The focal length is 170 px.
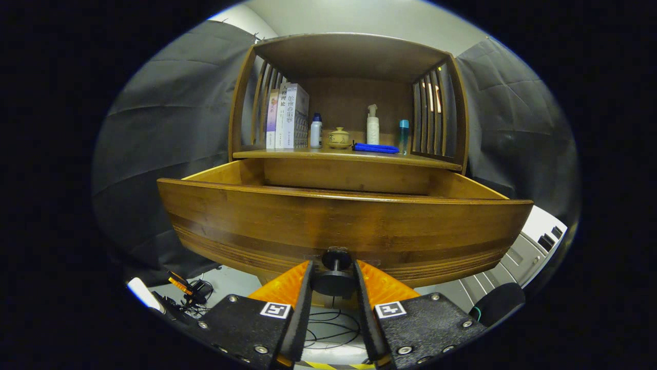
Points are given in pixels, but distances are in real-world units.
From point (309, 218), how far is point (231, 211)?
0.263 feet

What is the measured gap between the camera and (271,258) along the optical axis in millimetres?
157

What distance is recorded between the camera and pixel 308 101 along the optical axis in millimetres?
570

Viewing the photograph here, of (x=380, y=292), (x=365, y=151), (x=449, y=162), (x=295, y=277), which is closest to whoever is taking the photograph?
(x=380, y=292)

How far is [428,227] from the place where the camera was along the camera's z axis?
0.132 metres

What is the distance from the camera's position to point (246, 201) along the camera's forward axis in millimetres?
137

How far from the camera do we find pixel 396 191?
0.457 metres

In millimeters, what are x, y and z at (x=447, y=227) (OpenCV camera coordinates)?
(110, 40, 131)

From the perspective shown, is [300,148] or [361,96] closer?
[300,148]

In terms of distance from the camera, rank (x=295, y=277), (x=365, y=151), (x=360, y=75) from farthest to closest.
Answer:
(x=360, y=75), (x=365, y=151), (x=295, y=277)

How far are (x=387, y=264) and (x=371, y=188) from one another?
33.1 cm

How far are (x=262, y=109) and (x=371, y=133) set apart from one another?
0.375m

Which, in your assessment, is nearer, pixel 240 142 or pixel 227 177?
pixel 227 177

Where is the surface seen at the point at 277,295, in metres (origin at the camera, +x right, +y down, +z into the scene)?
(-0.035, 0.074, 0.081)

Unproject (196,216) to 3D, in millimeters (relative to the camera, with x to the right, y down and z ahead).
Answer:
(-166, 34, 151)

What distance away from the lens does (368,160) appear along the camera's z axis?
312 mm

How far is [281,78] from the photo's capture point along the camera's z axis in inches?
18.47

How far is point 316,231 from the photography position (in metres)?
0.141

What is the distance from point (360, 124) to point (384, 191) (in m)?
0.343

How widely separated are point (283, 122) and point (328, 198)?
1.448ft

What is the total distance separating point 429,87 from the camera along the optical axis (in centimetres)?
39.0

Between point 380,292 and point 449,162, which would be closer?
point 380,292

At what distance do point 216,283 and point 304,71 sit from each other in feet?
4.234
